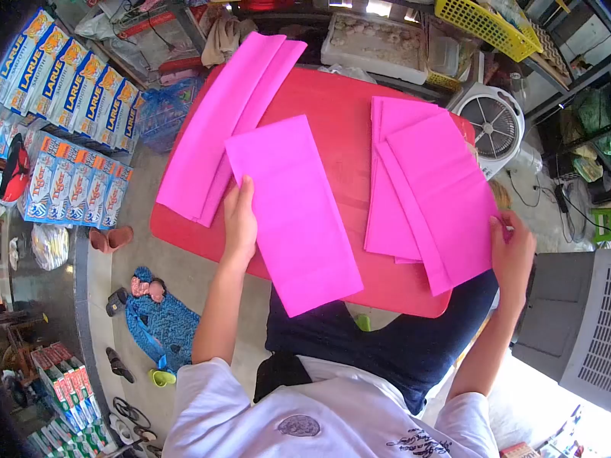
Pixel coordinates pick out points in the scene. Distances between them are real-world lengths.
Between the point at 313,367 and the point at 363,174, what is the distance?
1.343 feet

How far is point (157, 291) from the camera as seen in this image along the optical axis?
878mm

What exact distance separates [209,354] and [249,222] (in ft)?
0.801

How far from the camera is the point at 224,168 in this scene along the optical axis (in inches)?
16.05

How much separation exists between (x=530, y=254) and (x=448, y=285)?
0.507 feet

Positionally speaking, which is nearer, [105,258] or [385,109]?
[385,109]

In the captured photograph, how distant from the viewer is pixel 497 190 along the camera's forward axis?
31.11 inches

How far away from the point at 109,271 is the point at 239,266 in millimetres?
1097

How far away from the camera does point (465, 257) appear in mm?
322

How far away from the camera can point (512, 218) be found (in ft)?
0.836

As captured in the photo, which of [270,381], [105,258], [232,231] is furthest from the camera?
[105,258]

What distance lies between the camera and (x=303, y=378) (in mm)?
437

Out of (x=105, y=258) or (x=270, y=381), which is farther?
(x=105, y=258)

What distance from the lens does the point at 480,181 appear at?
307 millimetres

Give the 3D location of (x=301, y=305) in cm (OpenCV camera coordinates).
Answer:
(-0.7, 12.4, 37.0)

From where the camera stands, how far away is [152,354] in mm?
837

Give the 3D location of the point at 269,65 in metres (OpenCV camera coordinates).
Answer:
(-0.085, -0.353, 0.416)

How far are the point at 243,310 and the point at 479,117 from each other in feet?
4.089

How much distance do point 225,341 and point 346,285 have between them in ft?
0.761

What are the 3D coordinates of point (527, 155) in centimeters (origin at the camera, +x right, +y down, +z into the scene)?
(113.3, -38.6, 75.6)

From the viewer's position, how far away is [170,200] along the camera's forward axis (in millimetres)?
405

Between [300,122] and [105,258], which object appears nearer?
[300,122]

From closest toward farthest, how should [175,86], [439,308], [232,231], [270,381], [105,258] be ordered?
[232,231] → [439,308] → [270,381] → [175,86] → [105,258]
